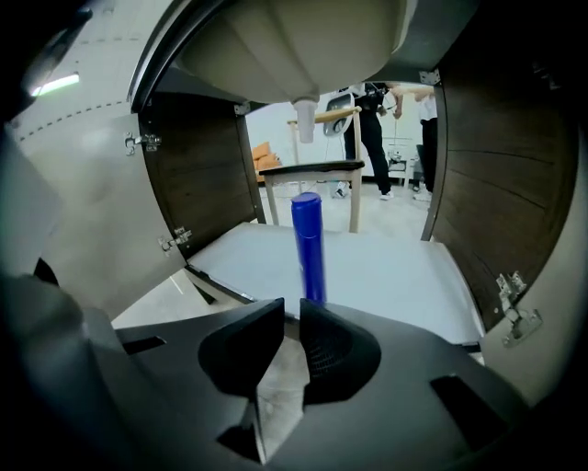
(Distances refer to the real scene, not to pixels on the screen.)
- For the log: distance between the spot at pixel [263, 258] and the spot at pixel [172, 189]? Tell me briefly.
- The distance is about 312 millimeters.
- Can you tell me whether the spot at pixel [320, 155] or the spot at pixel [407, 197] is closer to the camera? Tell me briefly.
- The spot at pixel [407, 197] is nearer the lens.
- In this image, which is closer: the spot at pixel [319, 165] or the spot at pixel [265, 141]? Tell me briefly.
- The spot at pixel [319, 165] is closest.
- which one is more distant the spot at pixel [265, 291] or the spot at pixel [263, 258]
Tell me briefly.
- The spot at pixel [263, 258] is more distant.
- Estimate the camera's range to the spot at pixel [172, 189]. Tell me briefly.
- Roughly 294 millimeters.
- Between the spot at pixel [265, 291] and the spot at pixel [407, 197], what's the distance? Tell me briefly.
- ~1743 millimeters
